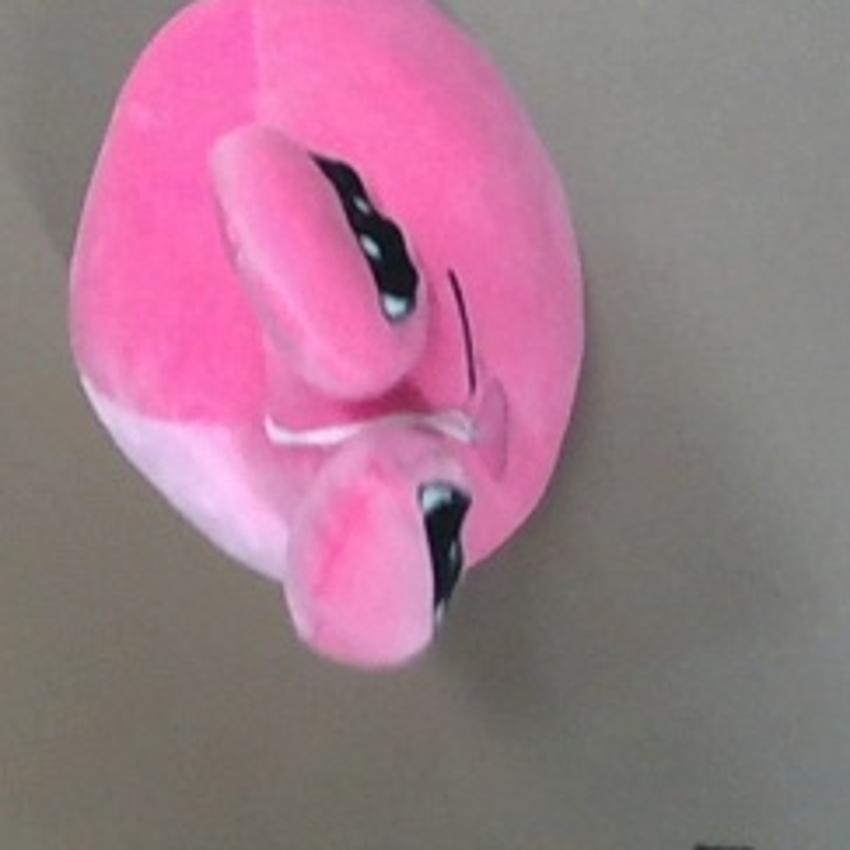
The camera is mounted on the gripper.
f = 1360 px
Query: The pink toy — how wide is it in reality?
Result: 16.3 cm
Query: What's the depth to the pink toy?
Result: 27.0 cm
